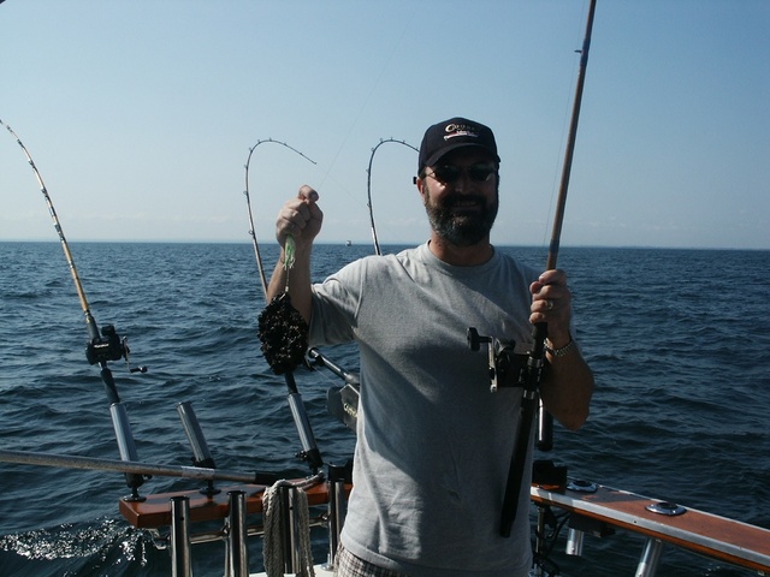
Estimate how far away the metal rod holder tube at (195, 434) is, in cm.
343.9
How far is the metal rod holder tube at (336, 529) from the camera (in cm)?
330.3
